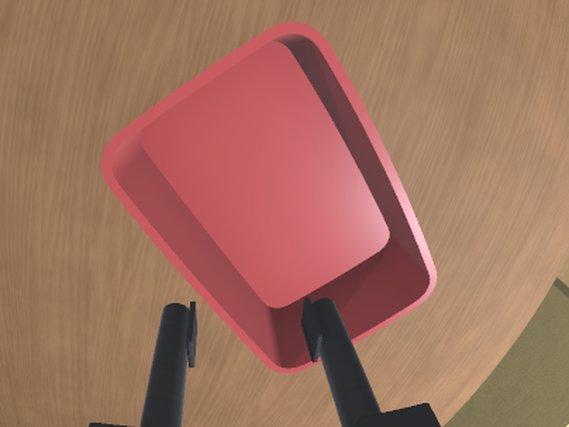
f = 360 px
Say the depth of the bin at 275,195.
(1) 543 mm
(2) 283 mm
(2)
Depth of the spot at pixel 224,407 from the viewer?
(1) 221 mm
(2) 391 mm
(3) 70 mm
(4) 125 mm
(2)
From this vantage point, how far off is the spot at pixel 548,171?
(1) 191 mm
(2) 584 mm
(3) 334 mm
(3)
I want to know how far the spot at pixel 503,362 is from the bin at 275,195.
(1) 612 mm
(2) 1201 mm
(2)
